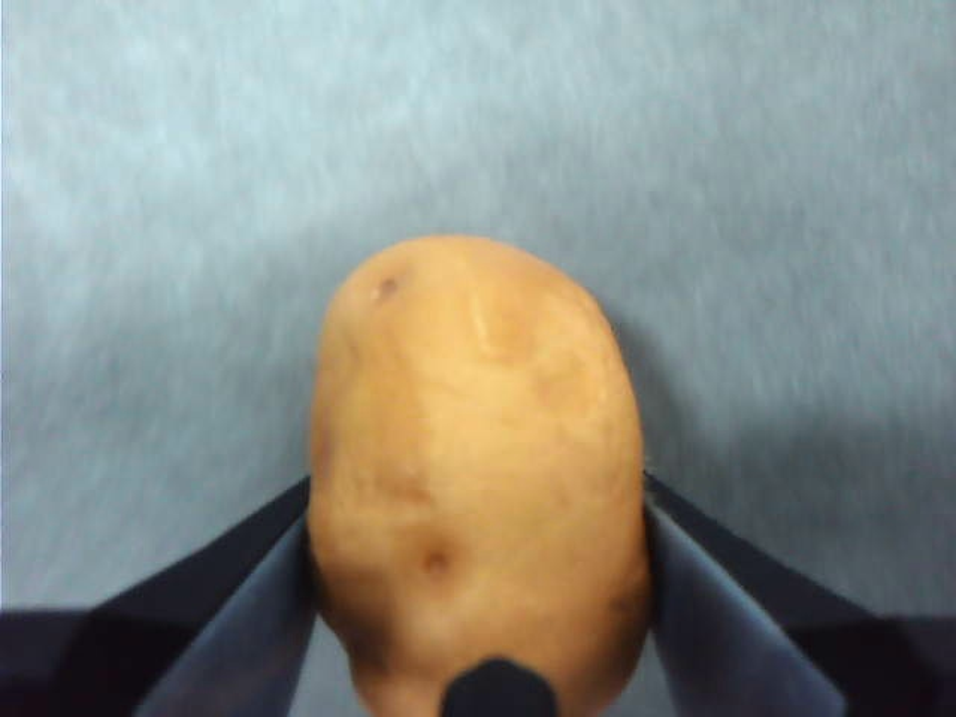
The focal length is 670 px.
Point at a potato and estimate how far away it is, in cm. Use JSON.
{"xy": [475, 447], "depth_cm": 9.3}
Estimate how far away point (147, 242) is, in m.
0.169
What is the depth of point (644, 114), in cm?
15.8
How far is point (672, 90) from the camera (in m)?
0.159
